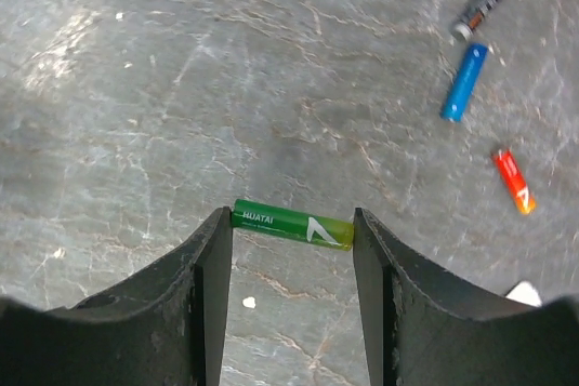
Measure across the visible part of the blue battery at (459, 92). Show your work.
Actual size ≈ 4.2 cm
Endpoints: (449, 119), (480, 44)
Size in the image = √((480 − 449)² + (119 − 44)²) = 81 px
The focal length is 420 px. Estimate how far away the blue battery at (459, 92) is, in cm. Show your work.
Depth = focal length × actual size / size in the image = 420 × 4.2 / 81 = 21.8 cm
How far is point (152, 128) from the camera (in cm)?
20.2
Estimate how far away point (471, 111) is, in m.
0.239
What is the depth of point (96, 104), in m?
0.195
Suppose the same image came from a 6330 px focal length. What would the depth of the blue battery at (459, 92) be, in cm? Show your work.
Depth = focal length × actual size / size in the image = 6330 × 4.2 / 81 = 328.2 cm
